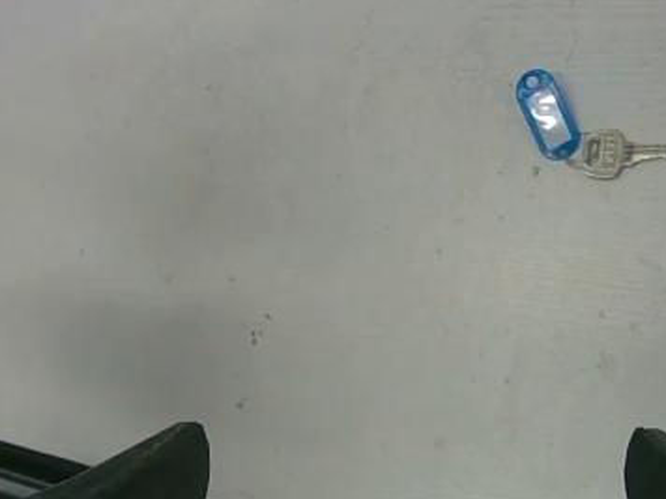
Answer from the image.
how much do we shift the wrist sideways to center the fingers on the silver key located at <603, 156>
Report lengths in millimeters.
93 mm right to line up with the silver key located at <603, 156>.
Is the silver key located at <603, 156> still farther away than 160 mm along the line the tool tip is pointing?
yes
fingertips to the oblong blue-rimmed key tag located at <549, 114>, forward component along the tool axis only in millimeters?
About 266 mm.
How far do I need to slide sideways to line up with the oblong blue-rimmed key tag located at <549, 114> in millimeters?
Best guess: 66 mm right.
